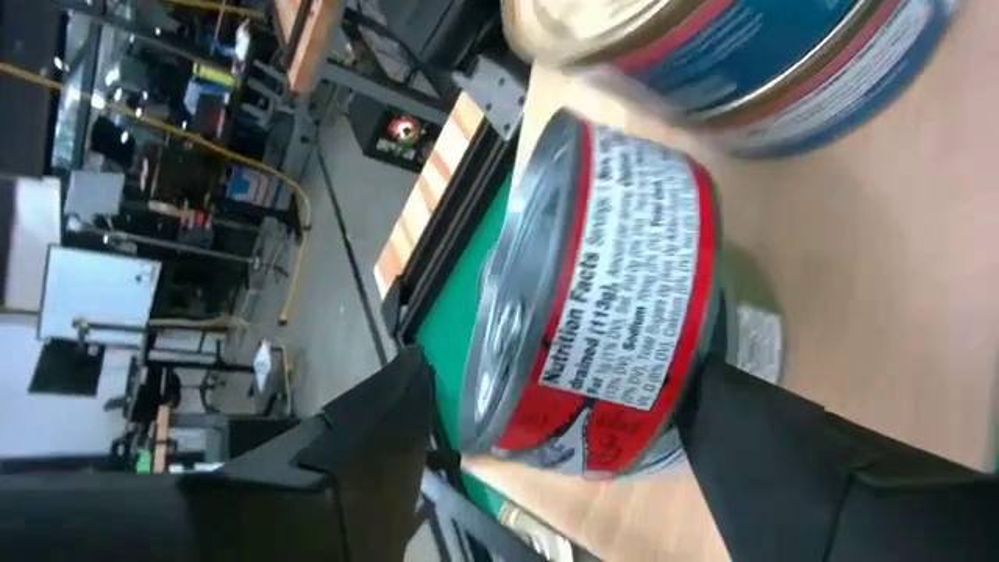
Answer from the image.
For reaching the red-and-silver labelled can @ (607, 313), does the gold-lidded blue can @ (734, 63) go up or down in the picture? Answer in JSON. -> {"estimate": "down"}
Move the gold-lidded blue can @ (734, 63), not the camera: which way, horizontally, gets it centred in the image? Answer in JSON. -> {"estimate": "left"}
